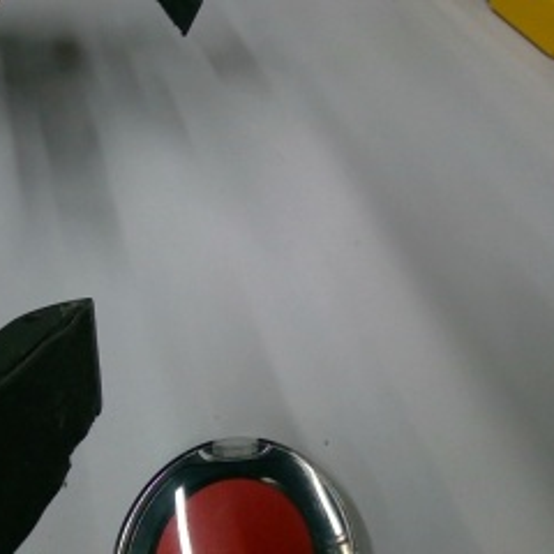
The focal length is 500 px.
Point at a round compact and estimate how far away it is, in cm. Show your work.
Pixel: (241, 499)
Edges: (141, 496), (338, 496)
Size in the image = 338 - 141 = 197 px
Physical size ≈ 5.2 cm
Distance = focal length × physical size / size in the image = 500 × 5.2 / 197 = 13.2 cm
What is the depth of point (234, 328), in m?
0.168
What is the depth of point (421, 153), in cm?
20.6
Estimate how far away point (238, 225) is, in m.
0.193
